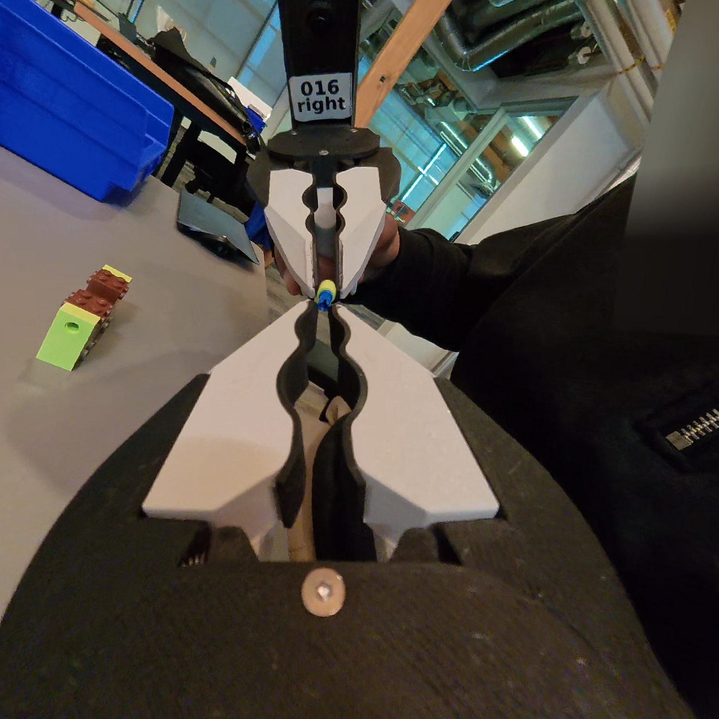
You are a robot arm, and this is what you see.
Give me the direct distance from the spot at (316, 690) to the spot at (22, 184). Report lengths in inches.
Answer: 15.5 in.
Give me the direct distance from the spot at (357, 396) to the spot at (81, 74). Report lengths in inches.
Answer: 14.8 in.
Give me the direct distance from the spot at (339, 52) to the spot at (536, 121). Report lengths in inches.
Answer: 168.6 in.
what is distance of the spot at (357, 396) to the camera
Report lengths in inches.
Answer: 4.0 in.
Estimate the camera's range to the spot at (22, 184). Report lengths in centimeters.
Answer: 26.8 cm.
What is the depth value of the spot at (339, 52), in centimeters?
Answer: 20.5 cm.
